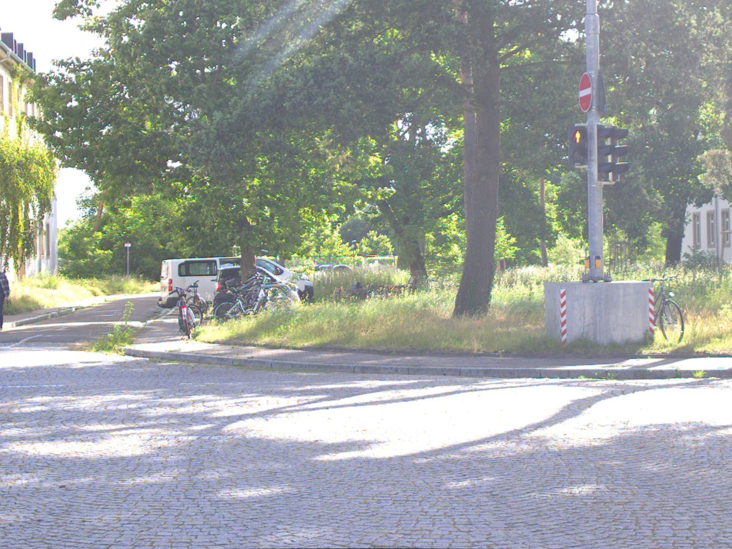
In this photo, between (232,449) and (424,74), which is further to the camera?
(424,74)

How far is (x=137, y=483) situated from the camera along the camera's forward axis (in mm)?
10833

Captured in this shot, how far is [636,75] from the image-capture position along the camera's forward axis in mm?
32644

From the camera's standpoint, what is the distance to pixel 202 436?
543 inches

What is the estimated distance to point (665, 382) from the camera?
19.8m

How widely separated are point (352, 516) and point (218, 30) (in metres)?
32.2

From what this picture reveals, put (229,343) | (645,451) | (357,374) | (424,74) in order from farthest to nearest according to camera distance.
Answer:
(229,343), (424,74), (357,374), (645,451)

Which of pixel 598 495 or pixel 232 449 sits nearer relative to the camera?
pixel 598 495

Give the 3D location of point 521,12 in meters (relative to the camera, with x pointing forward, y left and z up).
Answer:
(27.17, -2.69, 4.51)

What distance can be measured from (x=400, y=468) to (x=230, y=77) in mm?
30998

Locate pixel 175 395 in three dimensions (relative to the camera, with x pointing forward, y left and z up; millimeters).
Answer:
(17633, 2141, -1356)

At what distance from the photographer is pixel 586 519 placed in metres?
9.25

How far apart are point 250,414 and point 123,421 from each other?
1.25m

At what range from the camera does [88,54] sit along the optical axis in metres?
43.8

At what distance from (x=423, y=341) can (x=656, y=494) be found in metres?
15.2

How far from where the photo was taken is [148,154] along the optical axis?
4244 cm

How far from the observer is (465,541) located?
27.7ft

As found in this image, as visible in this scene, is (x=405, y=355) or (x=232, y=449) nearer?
(x=232, y=449)

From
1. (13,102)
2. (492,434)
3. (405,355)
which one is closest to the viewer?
(492,434)

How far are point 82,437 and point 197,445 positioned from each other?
1.26 m

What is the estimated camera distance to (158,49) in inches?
1635

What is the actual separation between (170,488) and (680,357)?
519 inches

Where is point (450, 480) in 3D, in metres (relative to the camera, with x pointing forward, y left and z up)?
(10.88, -0.59, -1.42)
